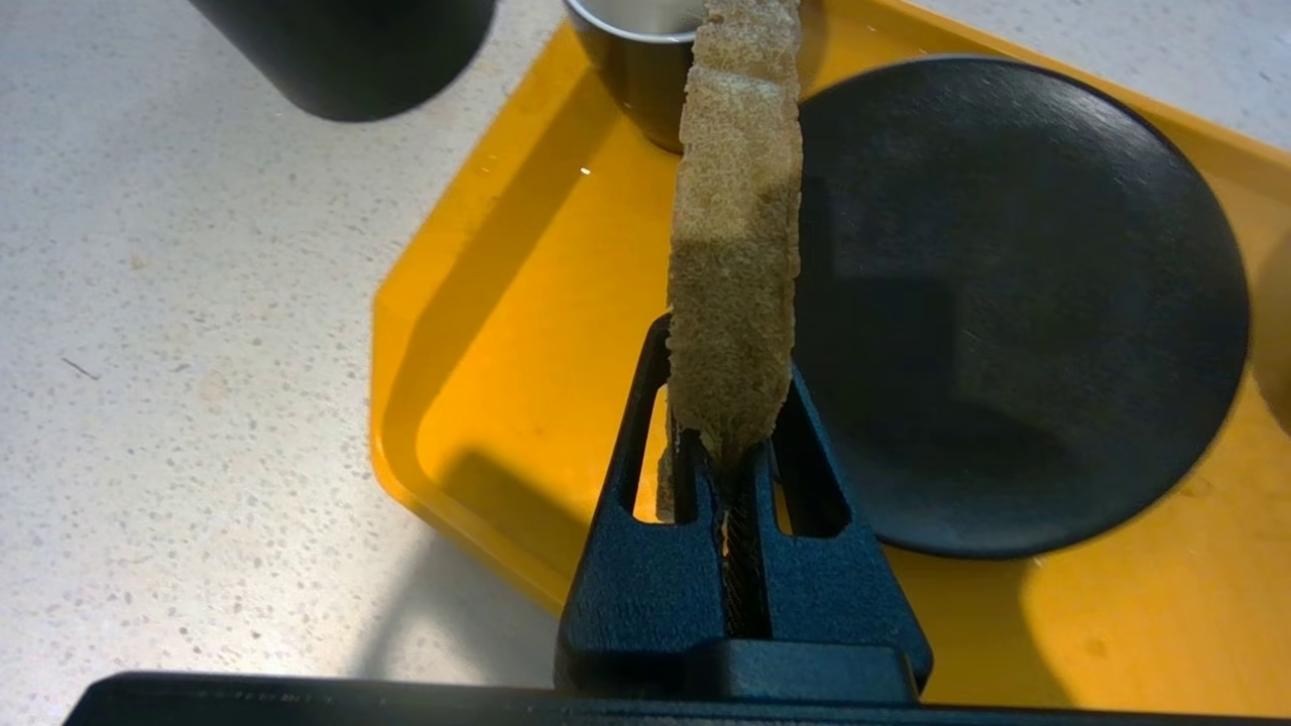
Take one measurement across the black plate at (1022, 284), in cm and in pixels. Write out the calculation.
Actual span ≈ 19.0 cm
Endpoints: (1015, 556), (1029, 66)
Span in pixels = √((1029 − 1015)² + (556 − 66)²) = 490 px
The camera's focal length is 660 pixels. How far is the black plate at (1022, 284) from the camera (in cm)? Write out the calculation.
Distance from the camera = focal length × actual span / span in pixels = 660 × 19.0 / 490 = 25.6 cm
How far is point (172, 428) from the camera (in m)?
0.311
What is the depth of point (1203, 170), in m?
0.256
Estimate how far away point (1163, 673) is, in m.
0.233
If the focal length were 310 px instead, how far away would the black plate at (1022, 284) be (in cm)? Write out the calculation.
Distance from the camera = focal length × actual span / span in pixels = 310 × 19.0 / 490 = 12.0 cm
